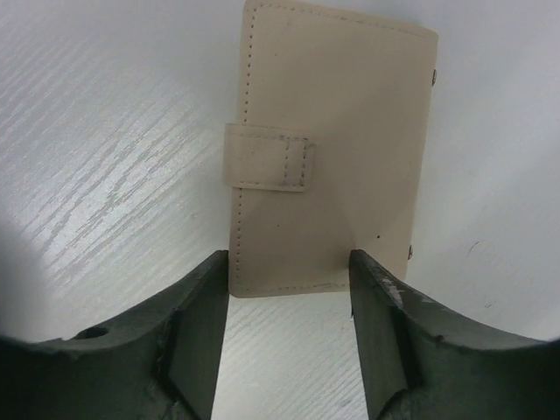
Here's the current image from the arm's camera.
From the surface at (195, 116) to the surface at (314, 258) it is 2.8 inches.
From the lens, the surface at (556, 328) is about 7.4 inches away.
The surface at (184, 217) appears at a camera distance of 6.2 inches.
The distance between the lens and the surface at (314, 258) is 5.6 inches.
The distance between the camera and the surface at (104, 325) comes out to 3.2 inches.
